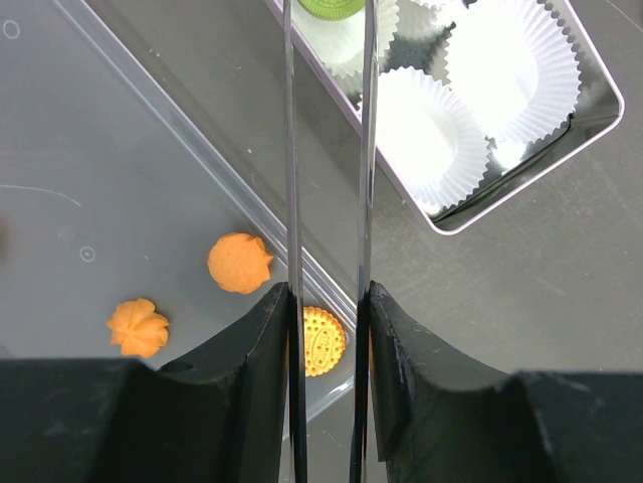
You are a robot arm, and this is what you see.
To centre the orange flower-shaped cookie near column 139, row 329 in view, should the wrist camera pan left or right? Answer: Left
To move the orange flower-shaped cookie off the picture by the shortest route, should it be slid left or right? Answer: Left
